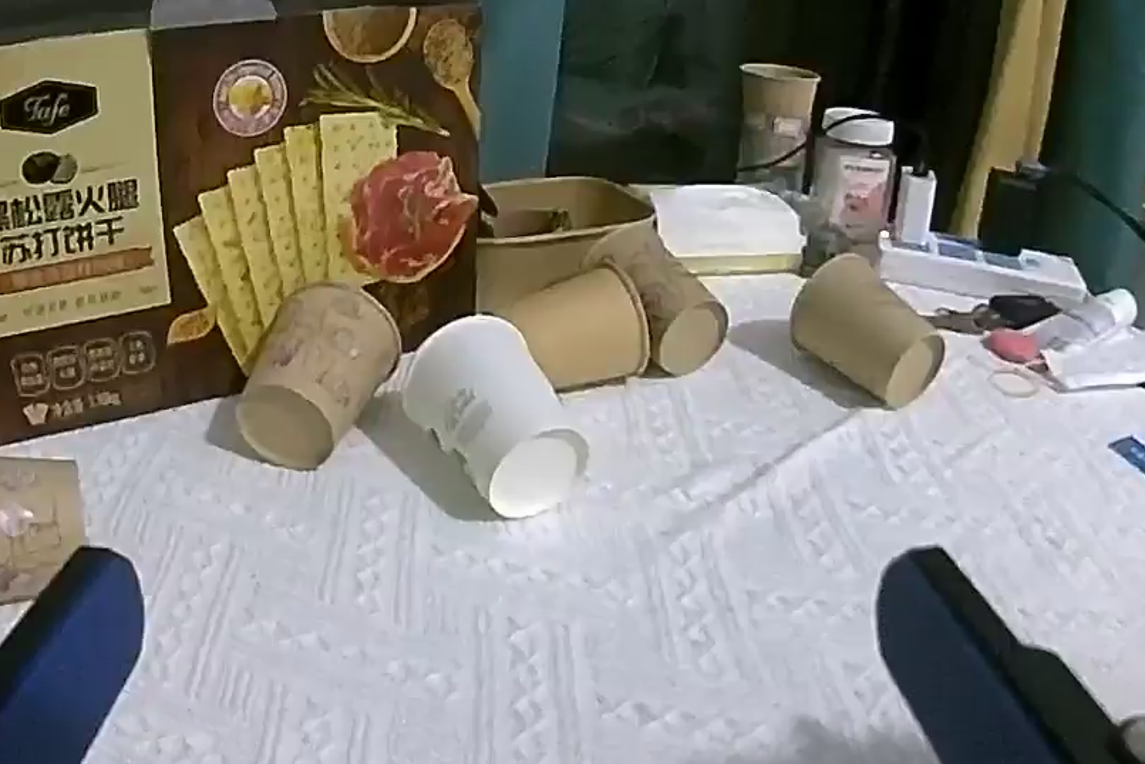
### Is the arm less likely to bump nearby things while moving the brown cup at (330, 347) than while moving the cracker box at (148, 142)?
yes

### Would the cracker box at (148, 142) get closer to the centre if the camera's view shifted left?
yes

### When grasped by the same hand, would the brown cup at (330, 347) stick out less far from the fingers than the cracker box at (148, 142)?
yes

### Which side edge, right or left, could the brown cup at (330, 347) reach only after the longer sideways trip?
right

